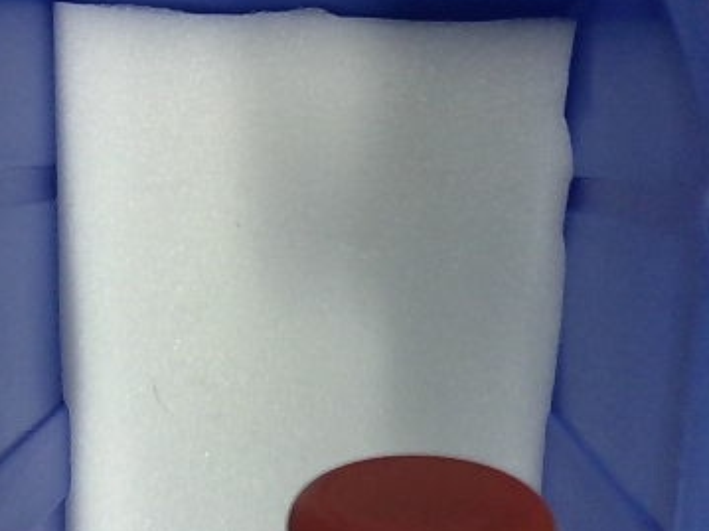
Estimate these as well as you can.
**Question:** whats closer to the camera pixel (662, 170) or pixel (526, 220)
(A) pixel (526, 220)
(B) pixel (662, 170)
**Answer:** (B)

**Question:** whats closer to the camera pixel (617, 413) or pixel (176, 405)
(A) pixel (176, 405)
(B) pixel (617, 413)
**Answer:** (B)

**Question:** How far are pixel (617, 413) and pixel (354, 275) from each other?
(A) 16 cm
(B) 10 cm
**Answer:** (B)

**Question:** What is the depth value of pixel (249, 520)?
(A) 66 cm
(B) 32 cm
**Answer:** (B)

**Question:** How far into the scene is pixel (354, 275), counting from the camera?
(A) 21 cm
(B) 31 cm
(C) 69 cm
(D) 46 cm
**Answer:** (B)

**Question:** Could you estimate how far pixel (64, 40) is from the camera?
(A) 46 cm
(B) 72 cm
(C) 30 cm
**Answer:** (C)

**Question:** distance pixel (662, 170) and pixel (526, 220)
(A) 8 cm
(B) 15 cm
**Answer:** (A)

